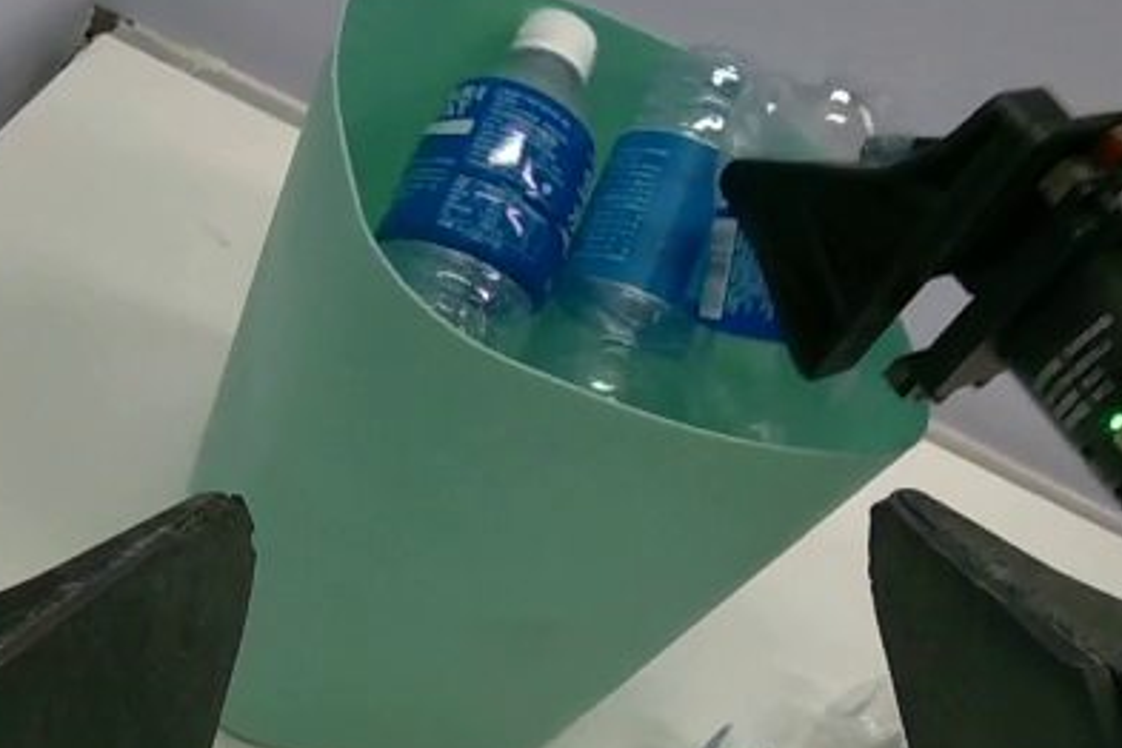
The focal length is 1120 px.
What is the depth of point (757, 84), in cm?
40.8
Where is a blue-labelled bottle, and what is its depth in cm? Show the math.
Location: (486, 209)
Edges: (430, 129), (583, 206)
Size in pixels = √((583 − 430)² + (206 − 129)²) = 171 px
Physical size ≈ 5.9 cm
Distance from the camera = focal length × physical size / size in pixels = 1120 × 5.9 / 171 = 38.6 cm
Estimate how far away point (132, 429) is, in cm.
52.0
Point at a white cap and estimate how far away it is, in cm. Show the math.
Location: (561, 32)
Edges: (525, 21), (594, 54)
Size in pixels = √((594 − 525)² + (54 − 21)²) = 76 px
Physical size ≈ 2.9 cm
Distance from the camera = focal length × physical size / size in pixels = 1120 × 2.9 / 76 = 42.7 cm
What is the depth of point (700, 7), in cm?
68.4
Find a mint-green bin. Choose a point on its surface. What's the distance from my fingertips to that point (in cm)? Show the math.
Where the fingertips would meet: at (560, 512), depth ≈ 14.9 cm
Mint-green bin: at (486, 538), depth ≈ 33.0 cm
Ahead = object depth − fingertip depth = 33.0 − 14.9 = 18.1 cm
Right of the fingertips ≈ -2.9 cm
Down from the fingertips ≈ 2.7 cm
Straight-line distance = √(ahead² + right² + down²) = √(18.1² + (-2.9)² + 2.7²) = 18.5 cm
